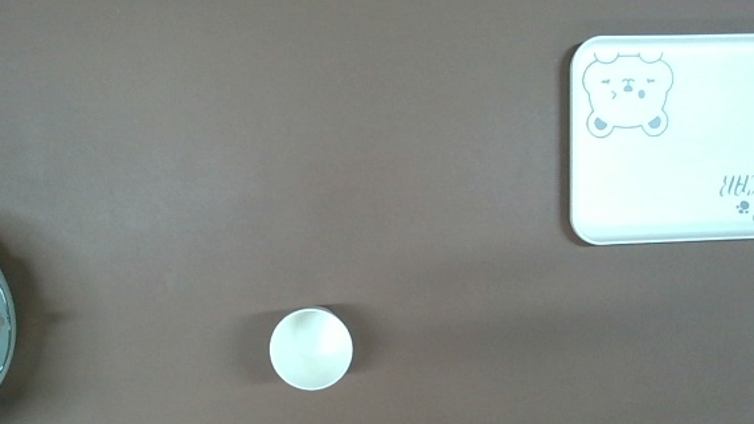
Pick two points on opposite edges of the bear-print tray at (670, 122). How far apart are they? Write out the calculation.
Physical size ≈ 22.1 cm
Opposite edges: (670, 36), (670, 240)
Size in pixels = 240 - 36 = 204 px
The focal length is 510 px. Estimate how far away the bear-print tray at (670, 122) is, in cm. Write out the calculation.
Distance from the camera = focal length · physical size / size in pixels = 510 · 22.1 / 204 = 55.2 cm
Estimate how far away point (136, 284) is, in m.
0.543
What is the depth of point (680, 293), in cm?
58.3
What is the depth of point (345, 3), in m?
0.530
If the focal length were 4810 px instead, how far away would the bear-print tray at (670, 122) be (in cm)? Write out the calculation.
Distance from the camera = focal length · physical size / size in pixels = 4810 · 22.1 / 204 = 521.1 cm
